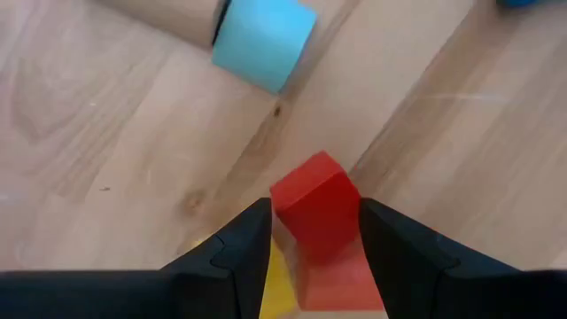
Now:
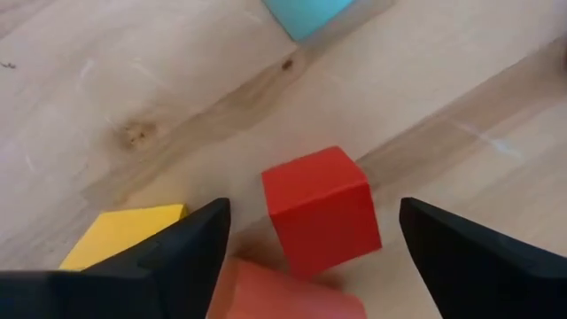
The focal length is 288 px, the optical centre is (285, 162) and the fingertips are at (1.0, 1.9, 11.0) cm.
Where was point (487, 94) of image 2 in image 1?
[444, 62]
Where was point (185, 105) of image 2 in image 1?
[218, 170]
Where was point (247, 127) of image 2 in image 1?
[266, 167]
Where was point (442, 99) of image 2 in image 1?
[408, 83]
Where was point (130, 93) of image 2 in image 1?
[180, 176]
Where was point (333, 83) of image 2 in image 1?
[316, 108]
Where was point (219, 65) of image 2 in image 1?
[230, 133]
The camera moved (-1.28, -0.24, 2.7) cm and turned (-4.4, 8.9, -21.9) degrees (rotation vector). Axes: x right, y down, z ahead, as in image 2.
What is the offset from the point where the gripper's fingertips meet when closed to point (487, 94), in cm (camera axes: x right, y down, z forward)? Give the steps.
Same point in image 1: (444, 62)
Lens distortion: small
Without the rotation = (444, 62) rotated by (4.4, -8.9, 21.9) degrees = (421, 101)
Disparity in x = 421 − 487 = -66 px
Pixels from centre = 421 − 285 = 136 px
Depth = (focal length × move right − pixels from centre × move ahead) ÷ disparity = (288 × (-1.28) − 136 × 2.7) ÷ (-66) = (-368.64 − 367.2) ÷ (-66) = -735.84 ÷ (-66) = 11.1 cm
Right of the camera ≈ 7.9 cm
Down from the camera ≈ -2.7 cm
Offset = (right, down, depth) − fingertips = (7.9, -2.7, 11.1) − (1.0, 1.9, 11.0) = (6.9, -4.6, 0.1) cm
Between the fingers? no
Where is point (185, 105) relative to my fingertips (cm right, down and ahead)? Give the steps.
Same point in image 1: (218, 170)
Lens distortion: small
Without the rotation = (218, 170) rotated by (4.4, -8.9, 21.9) degrees = (176, 112)
Disparity in x = 176 − 185 = -9 px, too small to triangulate
Depth by eye ≈ 9.4 cm
Right of the camera = (x − centre x) × depth ÷ focal length = (185 − 285) × 9.4 ÷ 288 = -3.3 cm
Down from the camera = (y − centre y) × depth ÷ focal length = (105 − 162) × 9.4 ÷ 288 = -1.9 cm
Offset = (right, down, depth) − fingertips = (-3.3, -1.9, 9.4) − (1.0, 1.9, 11.0) = (-4.3, -3.8, -1.6) cm
Between the fingers? no
